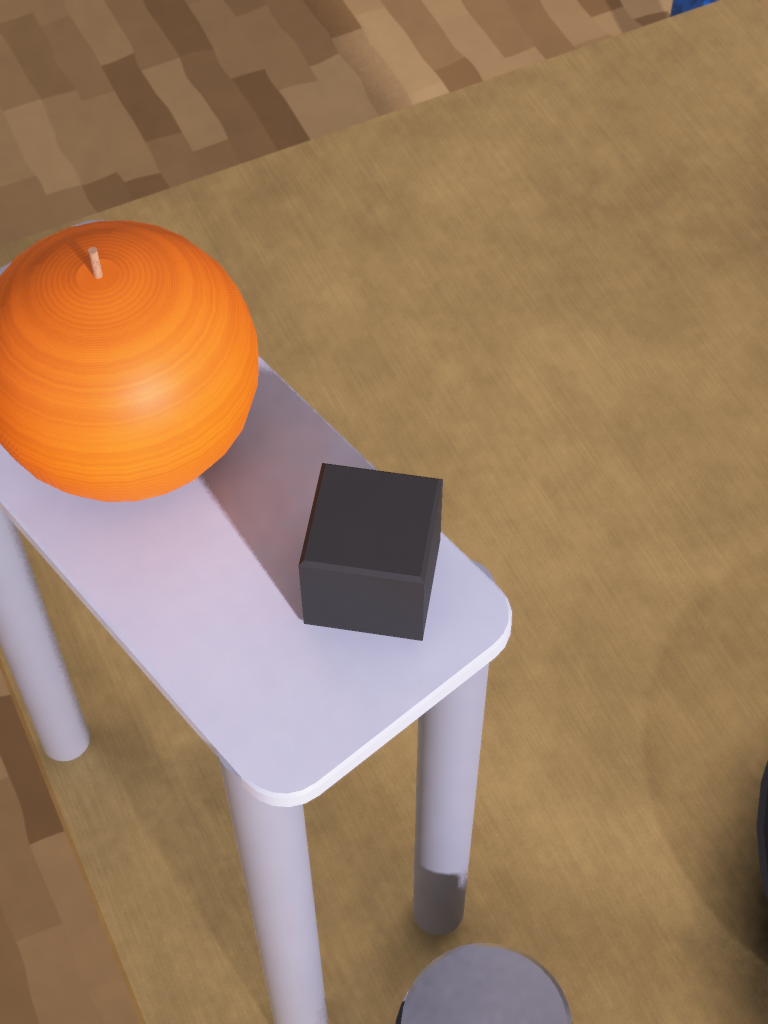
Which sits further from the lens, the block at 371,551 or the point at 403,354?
the point at 403,354
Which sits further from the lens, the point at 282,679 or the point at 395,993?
the point at 395,993
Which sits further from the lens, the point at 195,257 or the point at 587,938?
the point at 587,938
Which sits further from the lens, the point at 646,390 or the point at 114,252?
the point at 646,390
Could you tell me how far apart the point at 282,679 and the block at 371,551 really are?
4.9 centimeters
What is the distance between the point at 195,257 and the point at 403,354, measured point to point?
42.3 centimeters
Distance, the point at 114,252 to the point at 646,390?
46.7 centimeters
